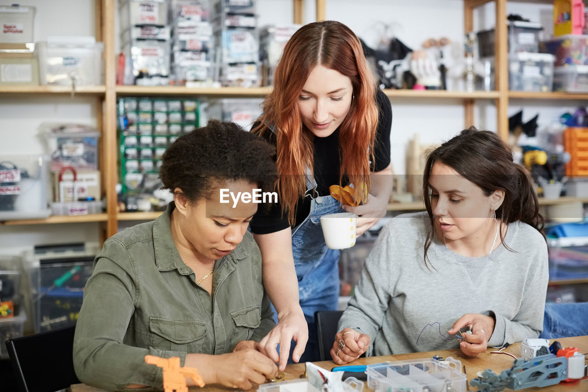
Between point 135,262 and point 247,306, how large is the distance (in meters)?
0.27

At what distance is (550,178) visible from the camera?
2.34 m

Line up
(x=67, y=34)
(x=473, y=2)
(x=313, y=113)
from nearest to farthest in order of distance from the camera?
(x=313, y=113) < (x=67, y=34) < (x=473, y=2)

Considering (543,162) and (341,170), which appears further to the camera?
(543,162)

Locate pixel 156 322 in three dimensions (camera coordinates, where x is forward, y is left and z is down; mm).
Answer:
(1030, 259, 238)

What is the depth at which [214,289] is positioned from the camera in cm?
112

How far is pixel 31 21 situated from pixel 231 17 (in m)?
0.83

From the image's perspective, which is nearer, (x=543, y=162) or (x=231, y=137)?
(x=231, y=137)

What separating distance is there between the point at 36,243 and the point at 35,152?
417mm

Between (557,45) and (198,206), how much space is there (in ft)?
8.49

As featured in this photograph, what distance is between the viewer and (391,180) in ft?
3.81

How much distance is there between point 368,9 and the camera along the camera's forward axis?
2.87 m

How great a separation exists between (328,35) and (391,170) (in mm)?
503

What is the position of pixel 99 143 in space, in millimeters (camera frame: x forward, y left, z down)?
(2557, 908, -247)

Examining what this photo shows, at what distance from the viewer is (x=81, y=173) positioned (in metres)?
2.35

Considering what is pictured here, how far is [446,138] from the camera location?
1.42 metres

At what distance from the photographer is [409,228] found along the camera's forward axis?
1.40m

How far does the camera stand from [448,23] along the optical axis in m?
3.02

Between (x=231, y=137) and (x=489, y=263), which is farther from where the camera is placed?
(x=489, y=263)

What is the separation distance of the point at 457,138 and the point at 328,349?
642 mm

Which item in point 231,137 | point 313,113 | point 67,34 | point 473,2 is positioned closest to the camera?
point 231,137

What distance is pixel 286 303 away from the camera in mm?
1175

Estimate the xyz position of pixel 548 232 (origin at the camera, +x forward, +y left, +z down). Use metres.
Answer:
(2.60, -1.21, 0.17)
